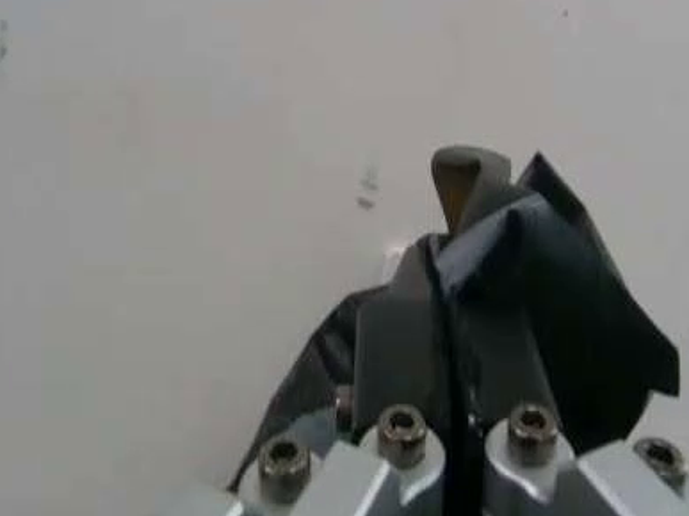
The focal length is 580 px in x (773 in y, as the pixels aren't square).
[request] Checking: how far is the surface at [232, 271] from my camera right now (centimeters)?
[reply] 44.6
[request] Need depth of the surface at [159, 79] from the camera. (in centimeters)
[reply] 42.0
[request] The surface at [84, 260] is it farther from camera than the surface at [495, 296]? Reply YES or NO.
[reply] YES
